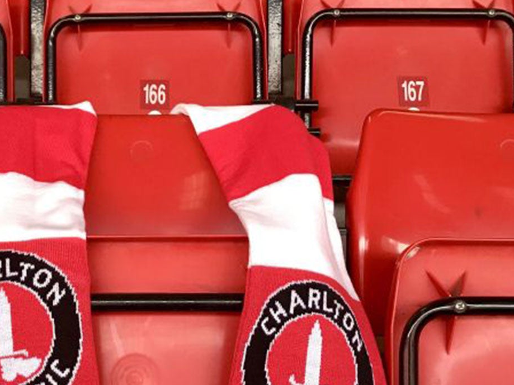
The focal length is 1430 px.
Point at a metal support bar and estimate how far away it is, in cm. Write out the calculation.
Position in the image: (155, 19)
Edges: (47, 40), (260, 38)
Span in the image = sqrt((260 - 47)**2 + (40 - 38)**2) = 213 px
Actual span ~ 36.1 cm
Distance from the camera = focal length * actual span / span in the image = 1430 * 36.1 / 213 = 242.4 cm
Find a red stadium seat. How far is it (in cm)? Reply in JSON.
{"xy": [149, 380], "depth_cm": 159.0}
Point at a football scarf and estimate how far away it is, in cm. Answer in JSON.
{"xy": [51, 361], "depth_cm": 154.1}
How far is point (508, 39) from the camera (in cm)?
246.1
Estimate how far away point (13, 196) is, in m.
1.684
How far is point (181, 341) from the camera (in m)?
1.603
